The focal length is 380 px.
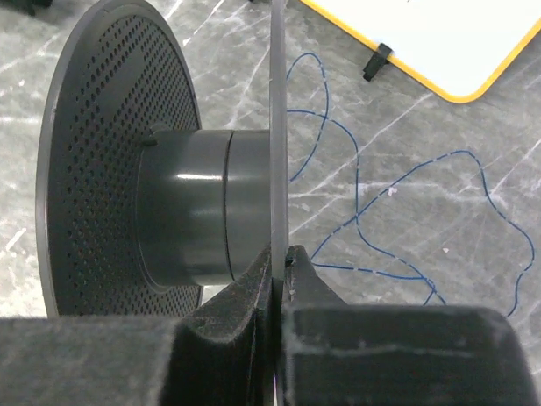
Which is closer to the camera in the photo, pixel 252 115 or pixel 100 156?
pixel 100 156

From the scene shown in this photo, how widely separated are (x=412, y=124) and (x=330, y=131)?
0.086 meters

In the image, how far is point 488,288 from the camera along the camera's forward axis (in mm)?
347

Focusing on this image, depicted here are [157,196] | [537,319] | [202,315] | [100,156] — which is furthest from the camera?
[537,319]

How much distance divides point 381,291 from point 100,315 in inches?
10.52

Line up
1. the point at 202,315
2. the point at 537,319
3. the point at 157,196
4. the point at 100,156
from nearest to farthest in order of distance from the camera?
the point at 202,315, the point at 100,156, the point at 157,196, the point at 537,319

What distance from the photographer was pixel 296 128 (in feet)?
1.245

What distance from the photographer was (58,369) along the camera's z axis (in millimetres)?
32

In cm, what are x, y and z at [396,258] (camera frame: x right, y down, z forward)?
(12.1, 5.3, 35.5)

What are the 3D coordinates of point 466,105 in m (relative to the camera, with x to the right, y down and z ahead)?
(0.204, -0.102, 0.380)

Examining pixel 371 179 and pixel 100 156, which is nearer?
pixel 100 156

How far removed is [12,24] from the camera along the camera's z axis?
40.5cm

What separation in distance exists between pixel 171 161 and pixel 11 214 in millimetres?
285

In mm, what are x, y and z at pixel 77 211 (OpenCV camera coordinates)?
(-64, 3, 131)

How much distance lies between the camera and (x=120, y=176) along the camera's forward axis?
15.2 cm

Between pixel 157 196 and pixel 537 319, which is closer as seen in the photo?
pixel 157 196

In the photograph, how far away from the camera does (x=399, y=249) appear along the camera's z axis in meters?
0.356

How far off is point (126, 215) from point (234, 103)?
0.827 feet

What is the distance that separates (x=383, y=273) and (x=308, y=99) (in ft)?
0.614

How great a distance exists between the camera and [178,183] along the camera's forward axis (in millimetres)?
164

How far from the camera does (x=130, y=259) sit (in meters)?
0.158

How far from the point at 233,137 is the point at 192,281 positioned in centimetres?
7.1

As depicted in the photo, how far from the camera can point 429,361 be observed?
30 millimetres
